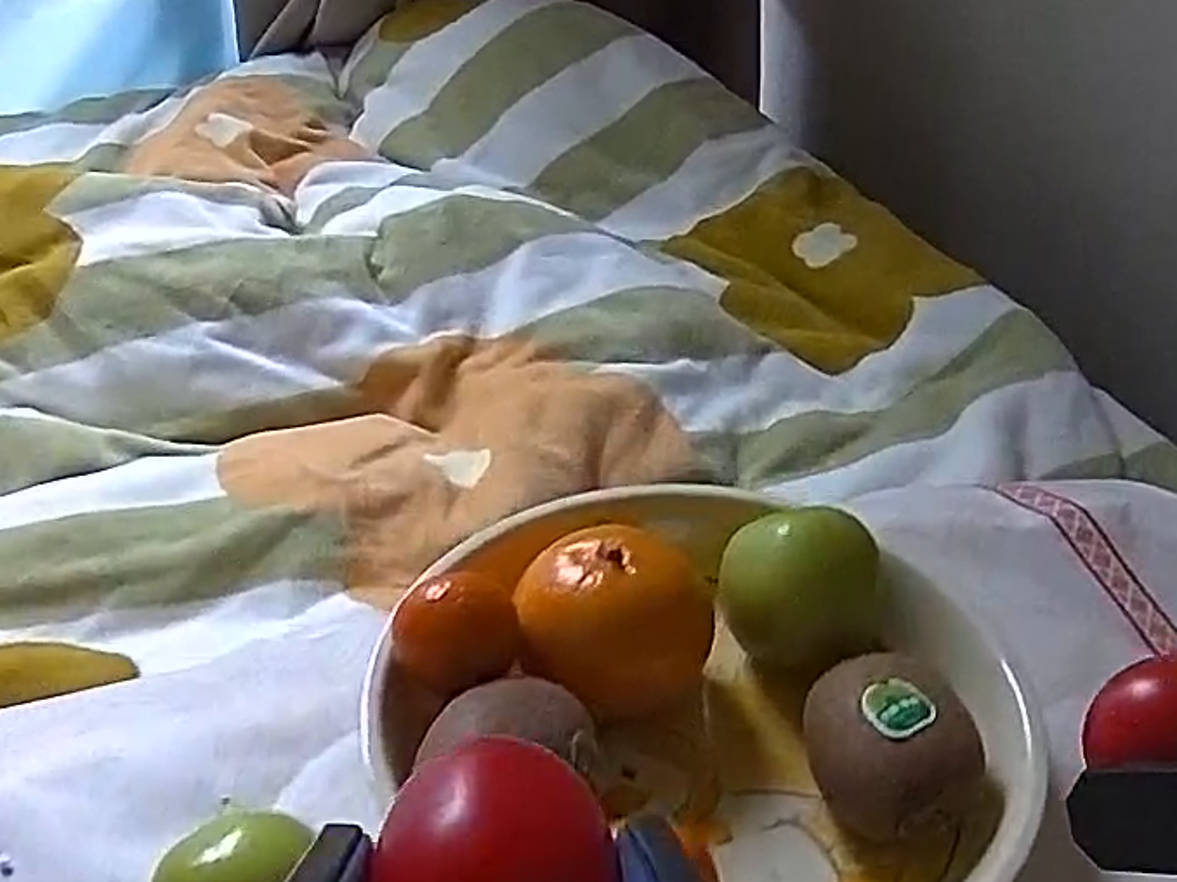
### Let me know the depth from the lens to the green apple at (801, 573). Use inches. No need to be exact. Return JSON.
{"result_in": 16}

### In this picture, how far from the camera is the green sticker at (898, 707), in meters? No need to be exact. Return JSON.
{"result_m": 0.35}

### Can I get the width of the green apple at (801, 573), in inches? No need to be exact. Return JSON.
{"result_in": 2}

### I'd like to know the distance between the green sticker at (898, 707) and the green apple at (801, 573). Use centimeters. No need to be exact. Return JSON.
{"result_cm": 6}

